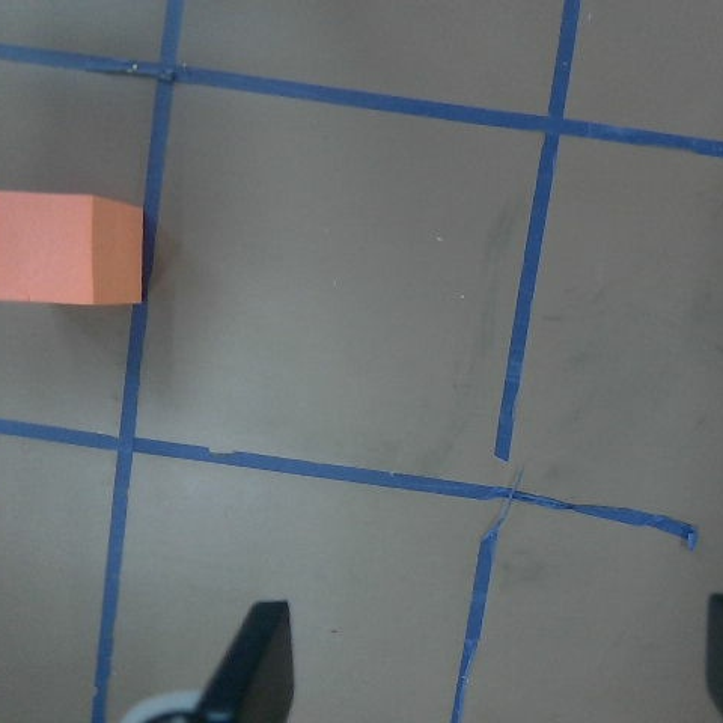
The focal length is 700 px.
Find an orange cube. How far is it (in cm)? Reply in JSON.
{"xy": [59, 247], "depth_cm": 38.5}
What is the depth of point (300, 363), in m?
0.451
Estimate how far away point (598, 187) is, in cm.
43.7
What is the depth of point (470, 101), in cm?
43.3
